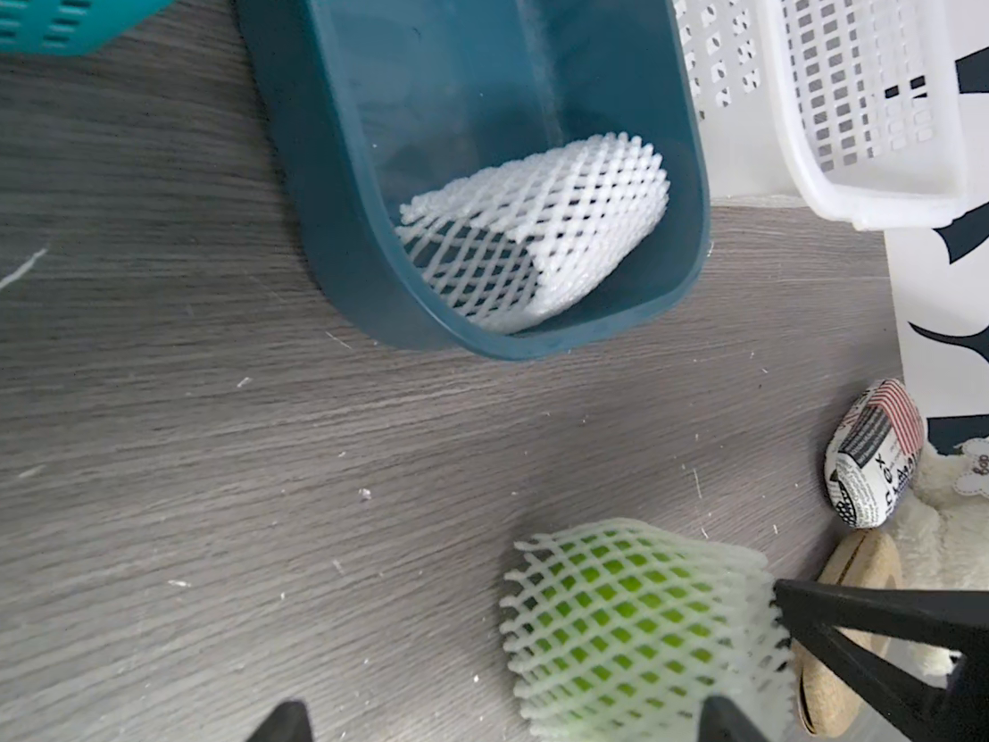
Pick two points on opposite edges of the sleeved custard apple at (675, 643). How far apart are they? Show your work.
Physical span ≈ 10.1 cm
Opposite edges: (515, 676), (781, 623)
Span in pixels = √((781 - 515)² + (676 - 623)²) = 271 px
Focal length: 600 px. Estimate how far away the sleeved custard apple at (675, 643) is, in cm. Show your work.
Depth = focal length · physical span / span in pixels = 600 · 10.1 / 271 = 22.4 cm
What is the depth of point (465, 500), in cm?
23.4
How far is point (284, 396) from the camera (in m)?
0.192
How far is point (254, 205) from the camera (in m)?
0.192
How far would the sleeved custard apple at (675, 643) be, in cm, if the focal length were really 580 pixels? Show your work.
Depth = focal length · physical span / span in pixels = 580 · 10.1 / 271 = 21.6 cm
